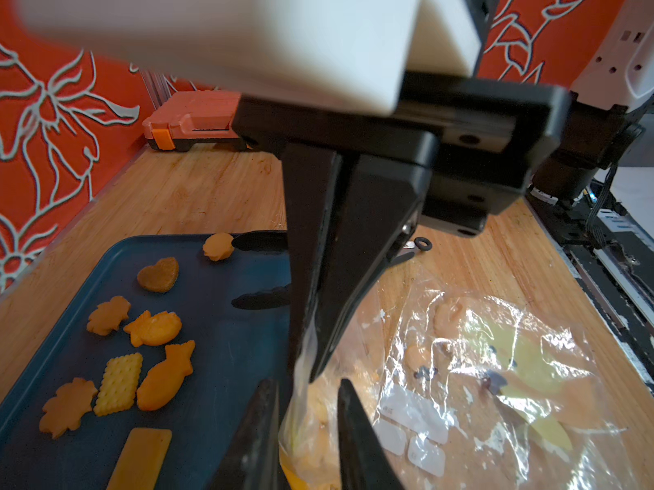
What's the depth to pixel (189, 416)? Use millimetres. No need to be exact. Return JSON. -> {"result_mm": 240}
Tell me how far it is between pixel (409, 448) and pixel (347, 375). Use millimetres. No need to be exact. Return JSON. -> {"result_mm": 70}
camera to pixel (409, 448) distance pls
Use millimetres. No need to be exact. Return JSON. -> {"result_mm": 235}
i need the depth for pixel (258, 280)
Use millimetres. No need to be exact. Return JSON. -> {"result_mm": 339}
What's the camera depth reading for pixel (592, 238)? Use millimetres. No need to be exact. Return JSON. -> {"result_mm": 389}
